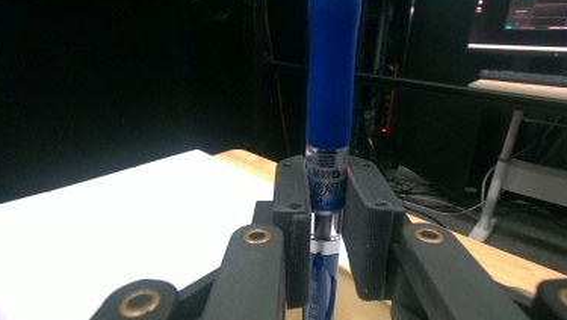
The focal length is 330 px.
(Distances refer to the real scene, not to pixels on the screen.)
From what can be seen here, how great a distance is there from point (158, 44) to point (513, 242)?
1761mm

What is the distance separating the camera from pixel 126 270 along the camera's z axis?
32.9 cm

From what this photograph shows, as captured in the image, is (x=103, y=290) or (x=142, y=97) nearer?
(x=103, y=290)

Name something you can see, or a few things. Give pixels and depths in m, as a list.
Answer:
- jaw-clamped pen (331, 80): 0.074 m

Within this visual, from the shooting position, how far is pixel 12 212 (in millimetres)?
417

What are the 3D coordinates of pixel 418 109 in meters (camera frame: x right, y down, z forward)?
(0.784, -0.295, 1.903)

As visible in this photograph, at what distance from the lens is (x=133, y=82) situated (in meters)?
1.16

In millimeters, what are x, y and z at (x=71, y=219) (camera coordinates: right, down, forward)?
(-264, 75, 410)

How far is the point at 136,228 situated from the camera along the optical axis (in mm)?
397

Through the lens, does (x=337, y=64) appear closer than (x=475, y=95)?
Yes

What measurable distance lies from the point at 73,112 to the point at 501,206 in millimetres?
2085

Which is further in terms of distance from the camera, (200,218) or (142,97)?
(142,97)

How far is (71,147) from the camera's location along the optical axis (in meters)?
1.06

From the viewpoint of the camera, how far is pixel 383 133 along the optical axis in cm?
210.6

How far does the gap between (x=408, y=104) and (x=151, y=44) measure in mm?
1466

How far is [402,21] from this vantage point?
1.89 metres

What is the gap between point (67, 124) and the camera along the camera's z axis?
103.5cm

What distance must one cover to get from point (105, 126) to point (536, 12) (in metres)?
1.62
